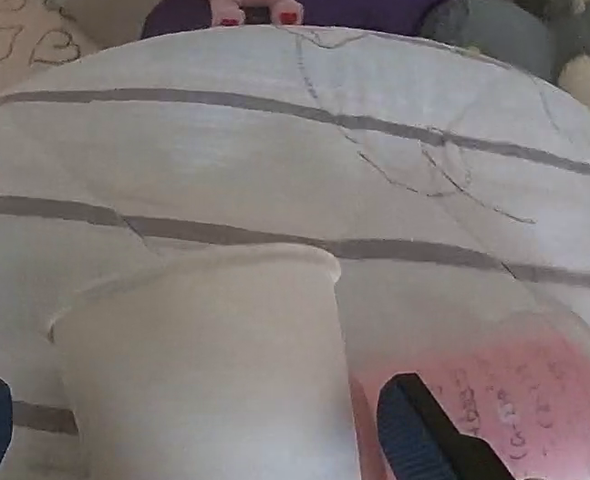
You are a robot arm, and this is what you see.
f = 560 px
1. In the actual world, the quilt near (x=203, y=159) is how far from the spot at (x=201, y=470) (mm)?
~130 millimetres
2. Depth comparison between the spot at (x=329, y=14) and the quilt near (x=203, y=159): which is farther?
the spot at (x=329, y=14)
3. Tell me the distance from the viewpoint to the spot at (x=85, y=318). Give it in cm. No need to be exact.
~11 centimetres
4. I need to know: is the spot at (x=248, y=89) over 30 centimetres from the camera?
no
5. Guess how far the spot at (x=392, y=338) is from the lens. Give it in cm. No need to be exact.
~18 centimetres
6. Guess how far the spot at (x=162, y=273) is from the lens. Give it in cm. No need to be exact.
~10 centimetres
